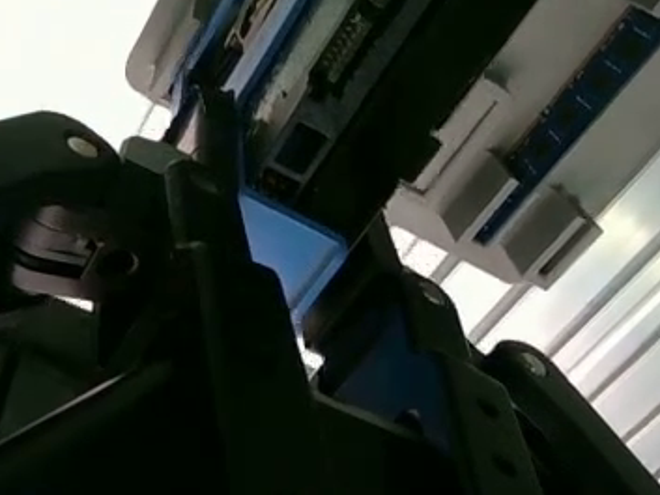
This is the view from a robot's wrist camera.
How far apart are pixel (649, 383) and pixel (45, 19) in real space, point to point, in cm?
around 35.2 centimetres
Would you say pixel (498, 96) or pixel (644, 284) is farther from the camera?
pixel (644, 284)
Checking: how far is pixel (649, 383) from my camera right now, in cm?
around 42.0 centimetres
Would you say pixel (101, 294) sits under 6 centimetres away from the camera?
no
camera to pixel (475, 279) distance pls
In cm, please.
around 36.7 centimetres
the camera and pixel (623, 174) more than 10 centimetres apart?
yes
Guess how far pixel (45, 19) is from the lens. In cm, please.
around 27.1 centimetres
